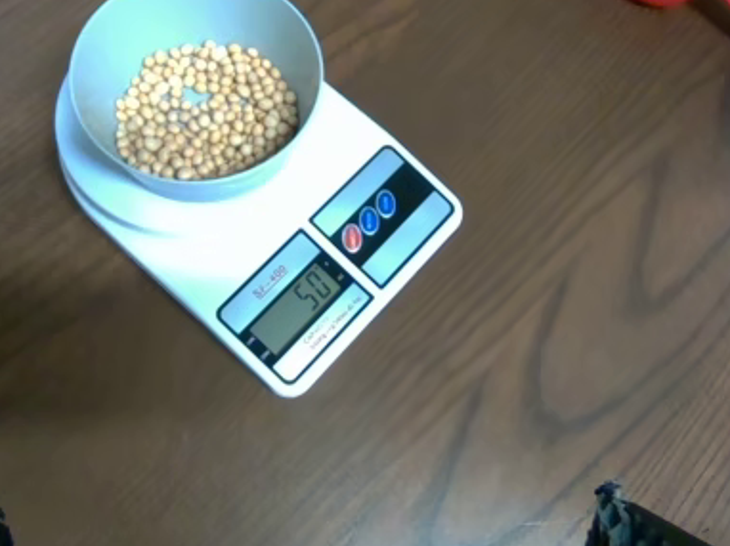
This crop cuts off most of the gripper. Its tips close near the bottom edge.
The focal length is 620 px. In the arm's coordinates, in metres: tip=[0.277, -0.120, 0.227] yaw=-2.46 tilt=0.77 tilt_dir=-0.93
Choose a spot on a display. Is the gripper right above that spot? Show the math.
Display: pixel (302, 302)
Spot straight below the gripper: (279, 521)
Gap right in the image ~ 0.011 m
Gap up in the image ~ 0.112 m
Image right, in the arm's axes = (cos(yaw), sin(yaw)) = (cos(-2.46), sin(-2.46)) = (-0.777, -0.630)
Image up, in the arm's axes = (-sin(yaw), cos(yaw)) = (0.630, -0.777)
Move = gap right * image right + gap up * image up = 0.011 * (-0.777, -0.630) + 0.112 * (0.630, -0.777) = (0.062, -0.094) m
New position = tip + move = (0.277, -0.120) + (0.062, -0.094) = (0.339, -0.214) m
Length of the move = sqrt(0.062**2 + (-0.094)**2) = 0.113 m
Lined up (within 0.02 m)? 0.113 >= 0.02, so no
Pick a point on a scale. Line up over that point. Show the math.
Scale: pixel (285, 260)
Spot straight below the gripper: (279, 521)
Gap right in the image ~ 0.001 m
Gap up in the image ~ 0.134 m
Image right, in the arm's axes = (cos(yaw), sin(yaw)) = (cos(-2.46), sin(-2.46)) = (-0.777, -0.630)
Image up, in the arm's axes = (-sin(yaw), cos(yaw)) = (0.630, -0.777)
Move = gap right * image right + gap up * image up = 0.001 * (-0.777, -0.630) + 0.134 * (0.630, -0.777) = (0.084, -0.105) m
New position = tip + move = (0.277, -0.120) + (0.084, -0.105) = (0.361, -0.225) m
Length of the move = sqrt(0.084**2 + (-0.105)**2) = 0.134 m
Lined up before moving (within 0.02 m)? 0.134 >= 0.02, so no
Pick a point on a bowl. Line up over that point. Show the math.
Bowl: pixel (184, 8)
Spot straight below the gripper: (279, 521)
Gap right in the image ~ -0.056 m
Gap up in the image ~ 0.257 m
Image right, in the arm's axes = (cos(yaw), sin(yaw)) = (cos(-2.46), sin(-2.46)) = (-0.777, -0.630)
Image up, in the arm's axes = (-sin(yaw), cos(yaw)) = (0.630, -0.777)
Move = gap right * image right + gap up * image up = -0.056 * (-0.777, -0.630) + 0.257 * (0.630, -0.777) = (0.205, -0.164) m
New position = tip + move = (0.277, -0.120) + (0.205, -0.164) = (0.482, -0.284) m
Length of the move = sqrt(0.205**2 + (-0.164)**2) = 0.263 m
Lined up before moving (within 0.02 m)? 0.263 >= 0.02, so no
